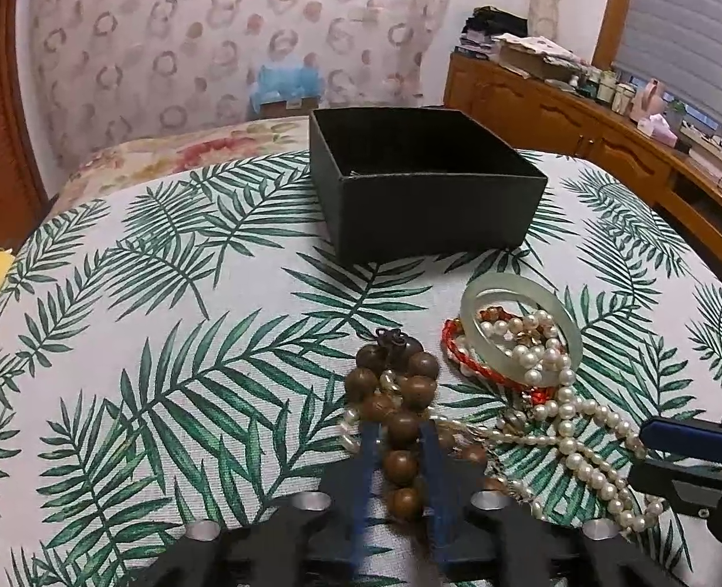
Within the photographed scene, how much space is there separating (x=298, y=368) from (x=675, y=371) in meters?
0.229

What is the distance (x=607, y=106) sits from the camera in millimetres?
1263

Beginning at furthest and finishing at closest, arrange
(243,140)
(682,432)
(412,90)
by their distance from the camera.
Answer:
(412,90) > (243,140) > (682,432)

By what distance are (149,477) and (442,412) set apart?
0.130 meters

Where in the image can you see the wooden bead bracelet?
(398, 406)

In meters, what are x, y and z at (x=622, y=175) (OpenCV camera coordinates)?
(0.961, -0.490, 1.054)

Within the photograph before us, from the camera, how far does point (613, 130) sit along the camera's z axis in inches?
40.76

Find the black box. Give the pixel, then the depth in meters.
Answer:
(425, 182), 0.178 meters

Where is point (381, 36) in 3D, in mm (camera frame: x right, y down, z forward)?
(68, -1465, 1668)

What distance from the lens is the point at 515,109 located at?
151.3 centimetres

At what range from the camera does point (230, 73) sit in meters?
1.597

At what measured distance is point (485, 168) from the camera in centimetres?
25.4

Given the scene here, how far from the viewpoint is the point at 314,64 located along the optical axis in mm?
1717

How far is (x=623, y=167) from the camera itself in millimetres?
1037

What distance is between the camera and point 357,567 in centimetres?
5.8

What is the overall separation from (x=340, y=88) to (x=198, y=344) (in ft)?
6.782

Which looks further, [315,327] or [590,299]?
[590,299]

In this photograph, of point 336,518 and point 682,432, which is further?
point 682,432

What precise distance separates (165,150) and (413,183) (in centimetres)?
121.8
